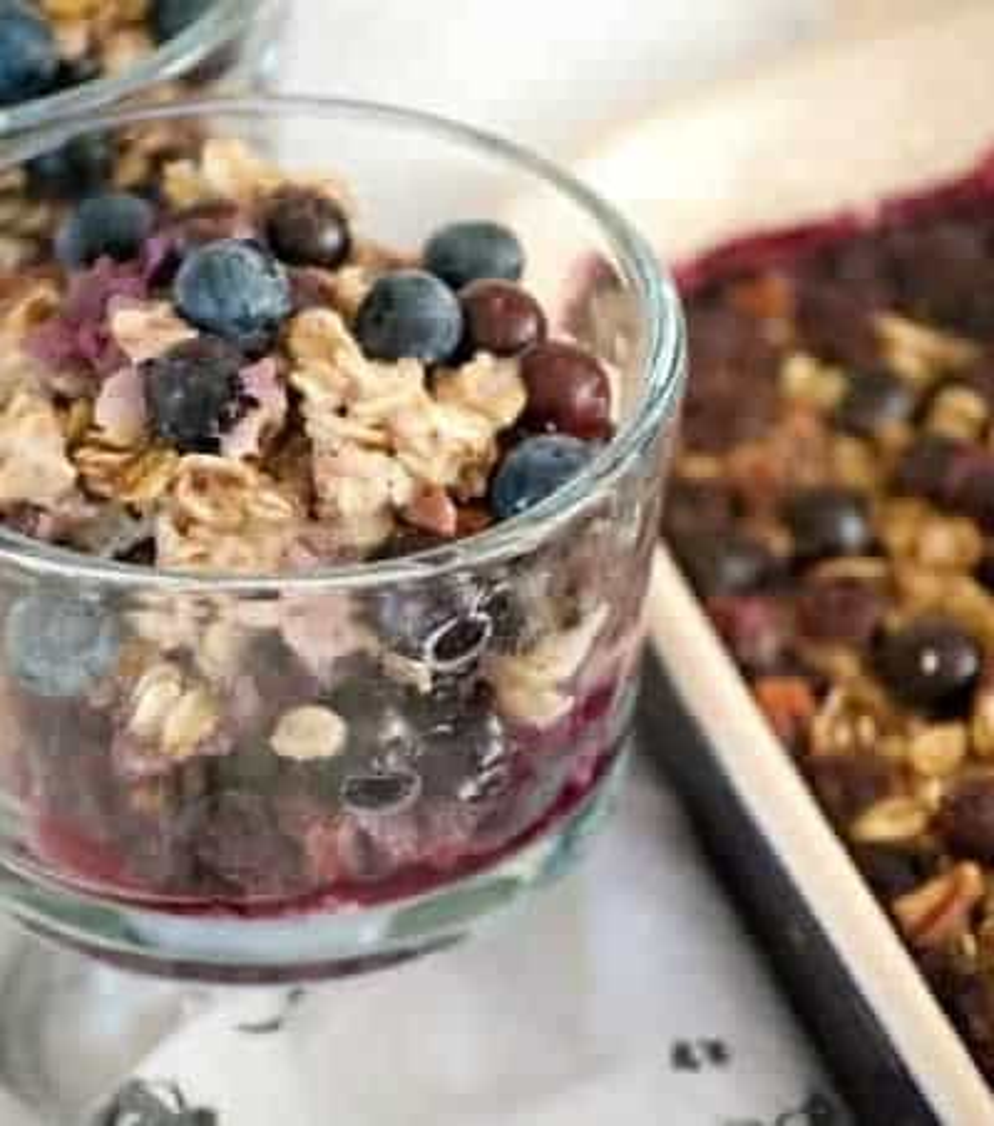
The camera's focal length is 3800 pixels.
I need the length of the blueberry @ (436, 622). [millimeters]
It's about 13 millimetres long.
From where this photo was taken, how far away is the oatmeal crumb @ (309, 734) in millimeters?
Estimated at 403 millimetres.
